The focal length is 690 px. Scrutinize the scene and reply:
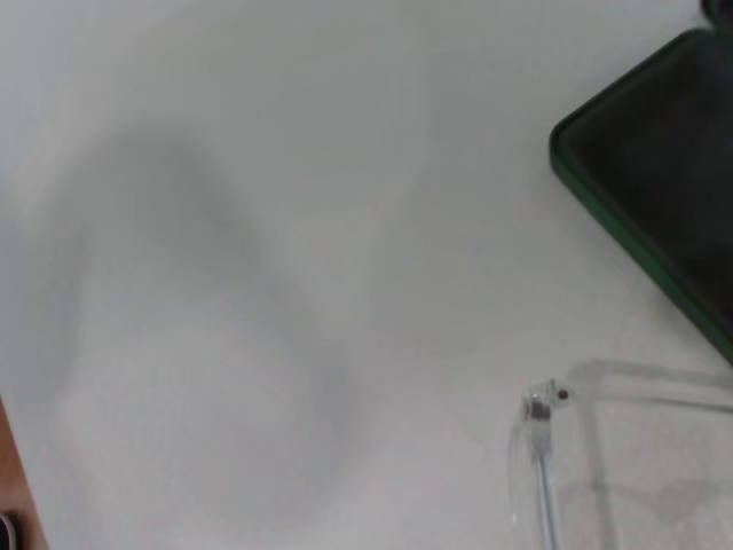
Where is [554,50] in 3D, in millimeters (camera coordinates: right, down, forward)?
(65, -81, 250)

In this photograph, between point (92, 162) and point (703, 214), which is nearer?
point (703, 214)

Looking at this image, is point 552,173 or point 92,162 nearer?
point 552,173

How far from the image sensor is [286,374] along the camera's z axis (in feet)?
0.79

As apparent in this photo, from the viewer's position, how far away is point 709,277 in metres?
0.20

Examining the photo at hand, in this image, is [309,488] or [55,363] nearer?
[309,488]

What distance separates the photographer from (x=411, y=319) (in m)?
0.23

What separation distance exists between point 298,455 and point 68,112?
7.34 inches

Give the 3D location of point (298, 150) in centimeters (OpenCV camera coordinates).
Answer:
(-2.9, -4.9, 26.8)

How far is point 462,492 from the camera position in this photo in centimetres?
21.3

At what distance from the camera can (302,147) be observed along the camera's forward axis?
0.879 ft

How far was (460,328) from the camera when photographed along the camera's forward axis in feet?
0.75

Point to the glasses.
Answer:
(543, 413)

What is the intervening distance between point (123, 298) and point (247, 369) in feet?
0.20

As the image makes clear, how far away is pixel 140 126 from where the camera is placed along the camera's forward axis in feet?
0.96

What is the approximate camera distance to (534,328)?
22.1 cm

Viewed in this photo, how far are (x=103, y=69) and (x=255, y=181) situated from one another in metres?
0.10

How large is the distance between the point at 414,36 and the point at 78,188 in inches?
5.95
